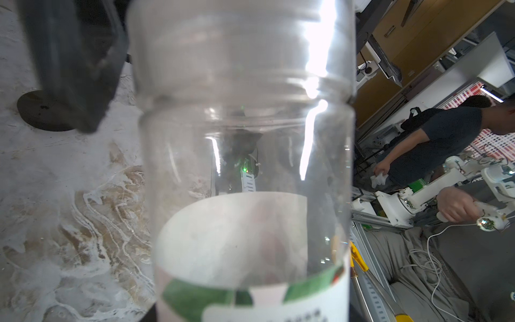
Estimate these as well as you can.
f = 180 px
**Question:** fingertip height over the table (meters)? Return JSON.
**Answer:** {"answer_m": 0.269}

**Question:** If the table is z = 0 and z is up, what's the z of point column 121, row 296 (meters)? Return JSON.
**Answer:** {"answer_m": 0.000}

